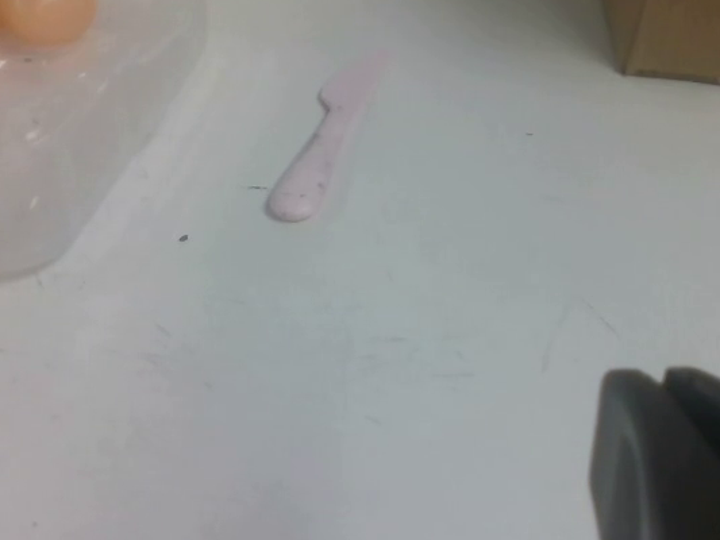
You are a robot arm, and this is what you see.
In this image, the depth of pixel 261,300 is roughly 0.31 meters.
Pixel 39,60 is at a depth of 0.42 meters.
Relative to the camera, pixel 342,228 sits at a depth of 0.35 meters.
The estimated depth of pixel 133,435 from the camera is 0.26 meters.
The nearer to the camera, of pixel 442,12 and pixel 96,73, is pixel 96,73.
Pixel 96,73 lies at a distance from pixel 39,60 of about 0.03 meters.
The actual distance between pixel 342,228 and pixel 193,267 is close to 0.07 meters.
